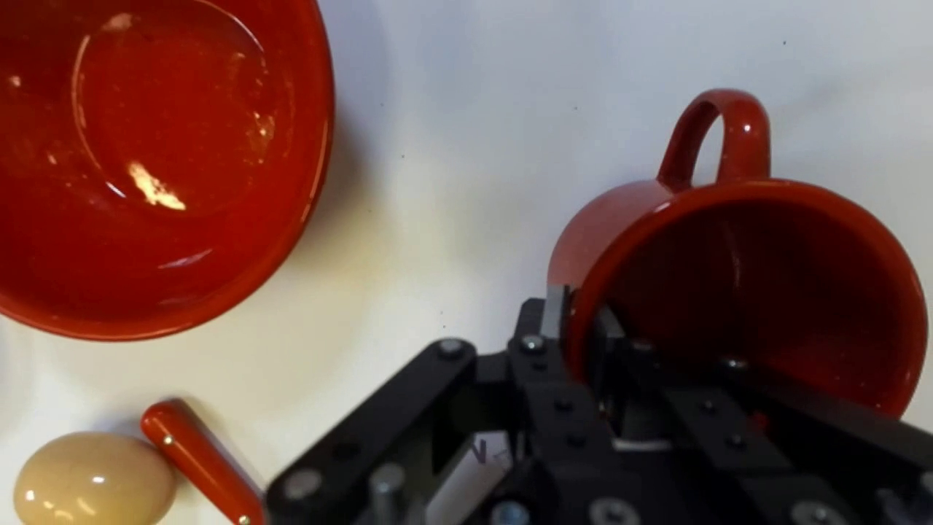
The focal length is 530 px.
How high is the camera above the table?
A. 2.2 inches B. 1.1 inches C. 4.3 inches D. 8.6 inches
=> D
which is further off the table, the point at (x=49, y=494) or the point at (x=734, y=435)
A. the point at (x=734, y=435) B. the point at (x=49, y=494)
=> A
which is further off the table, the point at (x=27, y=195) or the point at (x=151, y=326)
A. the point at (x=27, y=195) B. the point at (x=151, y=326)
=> B
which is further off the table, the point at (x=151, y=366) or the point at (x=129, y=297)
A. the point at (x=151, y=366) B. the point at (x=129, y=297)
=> B
